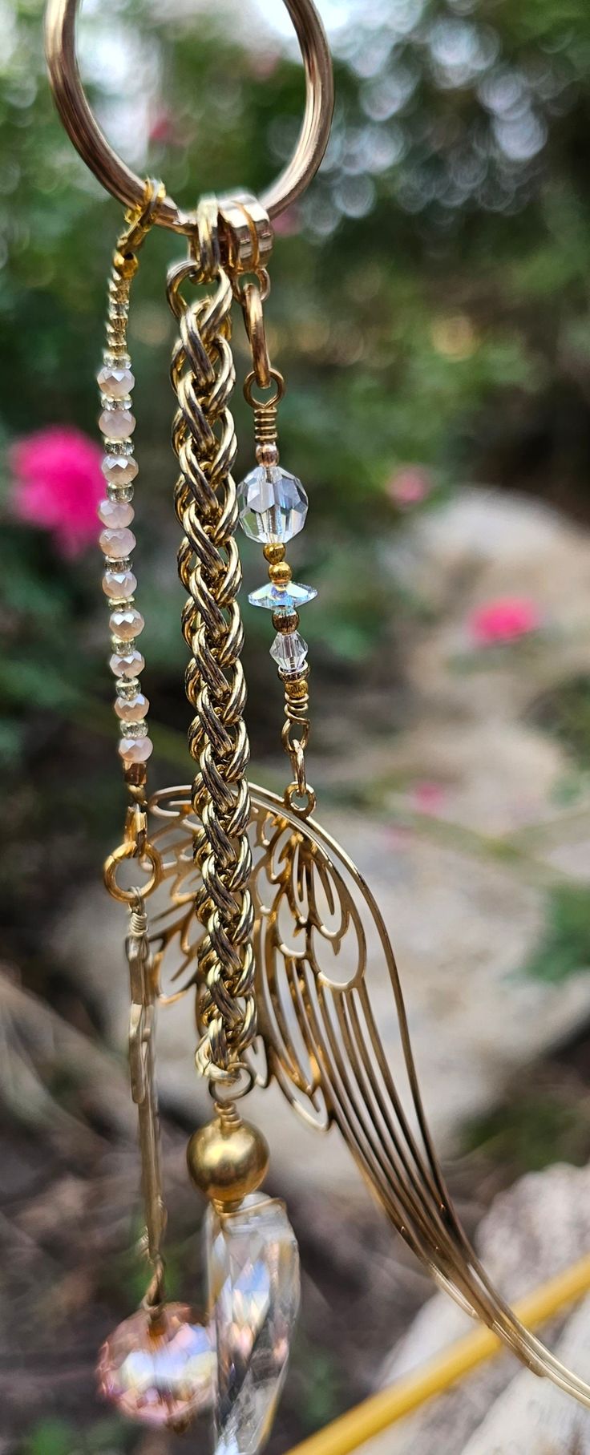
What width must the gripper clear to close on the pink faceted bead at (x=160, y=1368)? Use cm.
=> ~1.3 cm
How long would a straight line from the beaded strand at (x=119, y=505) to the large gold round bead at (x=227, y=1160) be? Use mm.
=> ~62 mm
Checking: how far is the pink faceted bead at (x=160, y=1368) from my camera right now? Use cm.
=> ~13.1 cm
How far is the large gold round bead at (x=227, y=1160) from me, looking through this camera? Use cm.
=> ~11.8 cm
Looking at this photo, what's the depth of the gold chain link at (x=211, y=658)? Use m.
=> ~0.107 m
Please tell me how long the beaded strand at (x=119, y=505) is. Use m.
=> ~0.052 m
